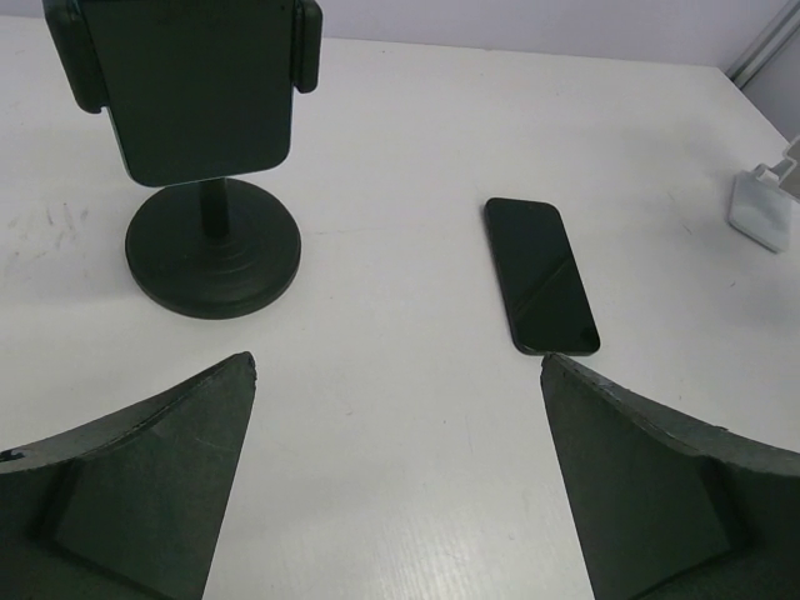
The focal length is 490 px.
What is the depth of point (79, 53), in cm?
15.6
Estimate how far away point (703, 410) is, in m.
0.370
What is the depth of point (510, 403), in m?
0.331
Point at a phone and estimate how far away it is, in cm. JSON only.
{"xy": [548, 309], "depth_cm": 37.6}
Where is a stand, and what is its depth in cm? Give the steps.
Location: (213, 246)
Endpoints: (129, 263), (299, 236)
Apparent span = √((299 - 129)² + (263 - 236)²) = 172 px
True span ≈ 10.8 cm
Distance = focal length × true span / apparent span = 490 × 10.8 / 172 = 30.8 cm
